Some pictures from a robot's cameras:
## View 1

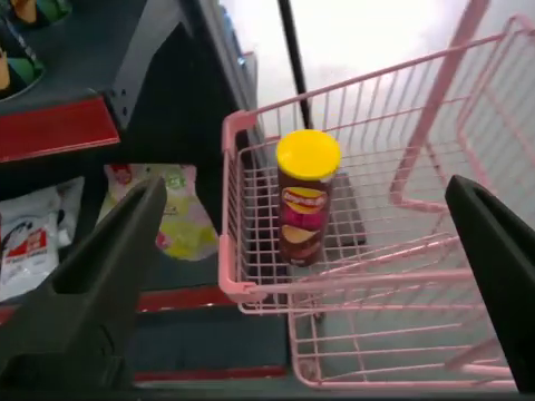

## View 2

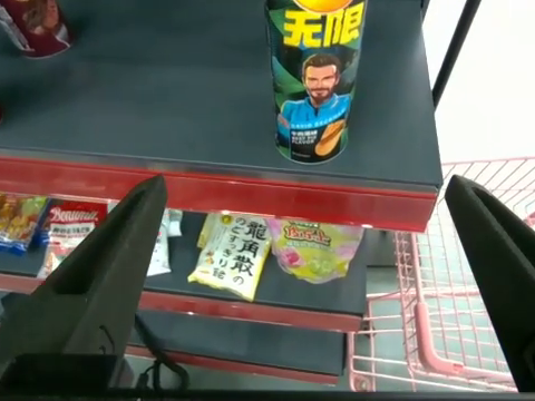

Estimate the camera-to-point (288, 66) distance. 23.3 cm
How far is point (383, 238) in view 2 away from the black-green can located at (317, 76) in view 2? 107.6 cm
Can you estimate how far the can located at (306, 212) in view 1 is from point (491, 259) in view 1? 33.3 cm
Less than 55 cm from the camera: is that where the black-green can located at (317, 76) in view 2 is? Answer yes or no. yes
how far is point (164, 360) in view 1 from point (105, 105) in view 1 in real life 86.9 cm
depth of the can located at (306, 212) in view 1 42.7 cm
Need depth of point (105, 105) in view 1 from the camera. 32.5 cm
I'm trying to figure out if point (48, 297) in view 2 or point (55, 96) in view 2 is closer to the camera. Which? point (48, 297) in view 2
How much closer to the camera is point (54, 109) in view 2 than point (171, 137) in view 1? 39.0 cm
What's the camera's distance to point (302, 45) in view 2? 21.7 cm
